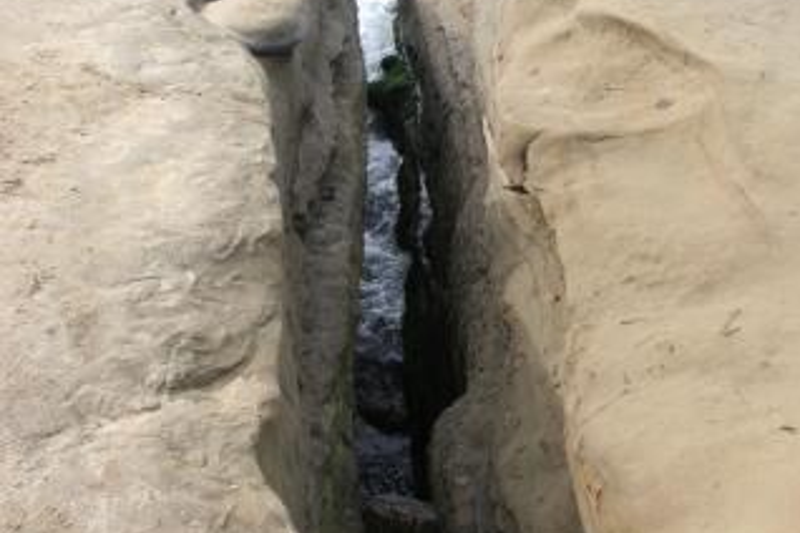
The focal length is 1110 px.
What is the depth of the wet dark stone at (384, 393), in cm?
459.0
